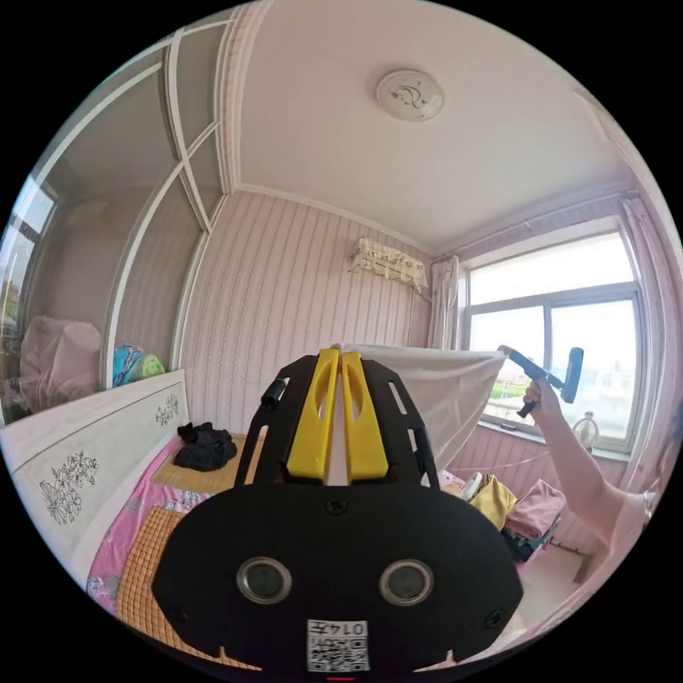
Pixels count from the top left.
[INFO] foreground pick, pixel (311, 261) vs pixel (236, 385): pixel (236, 385)
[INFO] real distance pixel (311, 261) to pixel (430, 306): 177 cm
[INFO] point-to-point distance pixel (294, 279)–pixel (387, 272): 111 cm
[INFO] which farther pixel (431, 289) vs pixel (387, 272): pixel (431, 289)
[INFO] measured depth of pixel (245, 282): 167 cm
